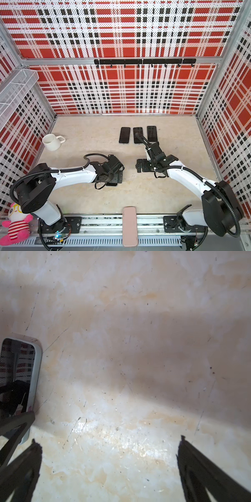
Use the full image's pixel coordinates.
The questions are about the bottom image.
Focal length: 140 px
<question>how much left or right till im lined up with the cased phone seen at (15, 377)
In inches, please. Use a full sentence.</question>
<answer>The arm's lateral step to align the jaws with the cased phone seen at (15, 377) is 5.8 inches left.</answer>
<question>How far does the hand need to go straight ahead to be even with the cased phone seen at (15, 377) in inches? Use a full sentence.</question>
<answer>The cased phone seen at (15, 377) lies ahead of the gripper tips, along the gripper axis, by 5.3 inches.</answer>
